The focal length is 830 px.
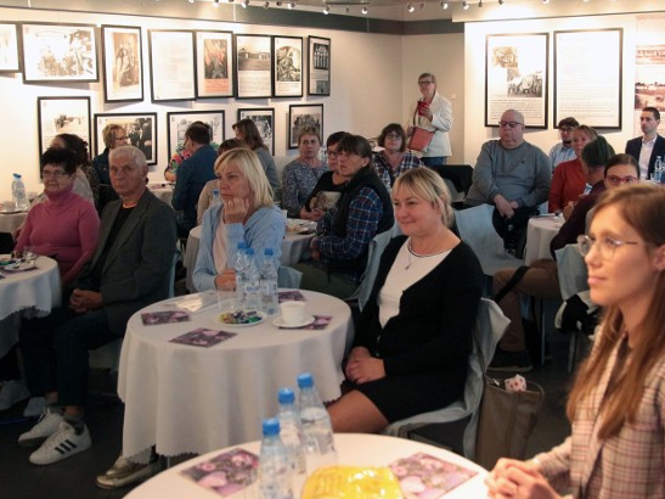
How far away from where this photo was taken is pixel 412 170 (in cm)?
355

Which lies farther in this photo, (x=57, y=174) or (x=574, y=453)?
(x=57, y=174)

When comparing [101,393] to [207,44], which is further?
[207,44]

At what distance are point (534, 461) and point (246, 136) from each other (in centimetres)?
640

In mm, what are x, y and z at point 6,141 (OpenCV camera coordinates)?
(-3053, -1009, 8093)

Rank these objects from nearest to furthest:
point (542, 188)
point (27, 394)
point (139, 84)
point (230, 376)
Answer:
point (230, 376)
point (27, 394)
point (542, 188)
point (139, 84)

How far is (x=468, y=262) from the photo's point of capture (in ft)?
10.7

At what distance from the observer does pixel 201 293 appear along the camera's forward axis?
4134 mm

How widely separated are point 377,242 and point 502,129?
3.11 meters

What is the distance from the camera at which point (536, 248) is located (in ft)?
20.7

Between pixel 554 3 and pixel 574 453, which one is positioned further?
pixel 554 3

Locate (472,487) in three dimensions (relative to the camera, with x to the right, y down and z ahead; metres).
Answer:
(0.34, 0.59, 2.02)

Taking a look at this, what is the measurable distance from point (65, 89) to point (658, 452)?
306 inches

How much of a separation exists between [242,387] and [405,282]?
78 cm

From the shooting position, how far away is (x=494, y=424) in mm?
2711

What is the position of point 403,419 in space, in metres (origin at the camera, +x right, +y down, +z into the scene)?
(0.27, 0.65, 3.18)

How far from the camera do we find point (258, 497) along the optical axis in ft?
6.03

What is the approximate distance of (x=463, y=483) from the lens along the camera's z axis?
2040mm

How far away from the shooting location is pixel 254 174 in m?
4.52

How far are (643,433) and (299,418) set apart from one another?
0.82m

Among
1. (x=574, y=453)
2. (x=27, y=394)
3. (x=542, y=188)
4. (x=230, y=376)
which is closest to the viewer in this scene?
(x=574, y=453)

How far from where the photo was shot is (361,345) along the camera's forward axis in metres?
3.62

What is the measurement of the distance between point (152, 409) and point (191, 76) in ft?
22.5
